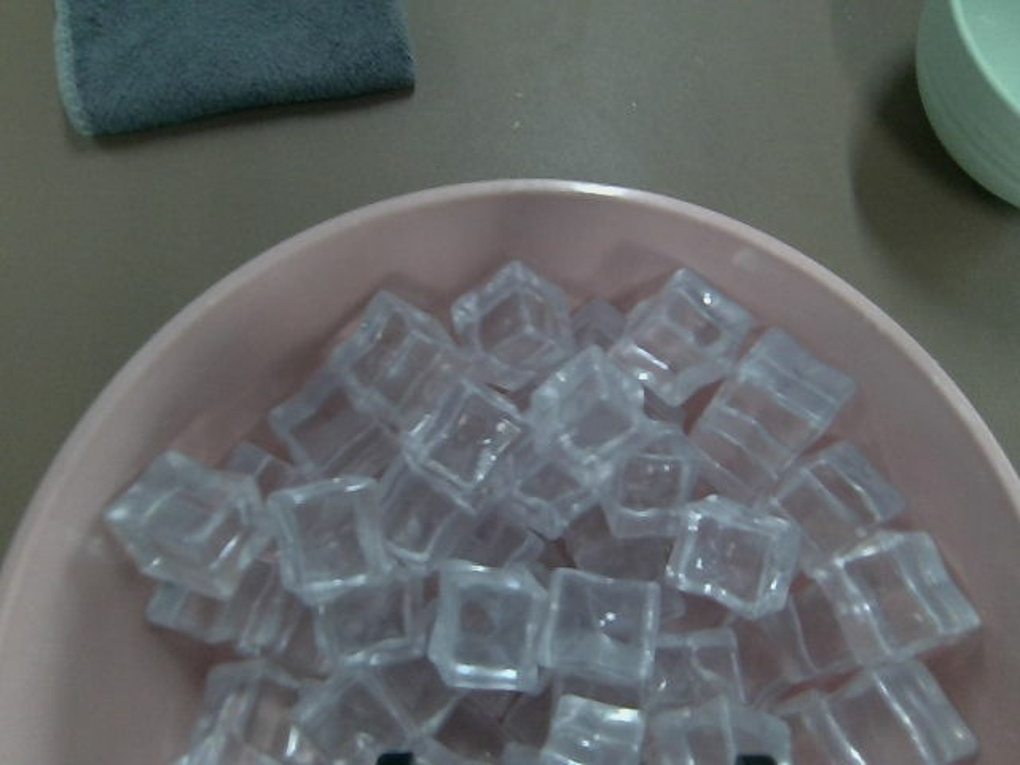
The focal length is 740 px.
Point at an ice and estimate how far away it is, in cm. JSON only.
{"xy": [681, 341], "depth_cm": 17.3}
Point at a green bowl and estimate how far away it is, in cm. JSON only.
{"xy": [968, 39], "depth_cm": 22.5}
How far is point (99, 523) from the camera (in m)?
0.155
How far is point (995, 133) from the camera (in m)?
0.232
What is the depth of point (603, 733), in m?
0.162
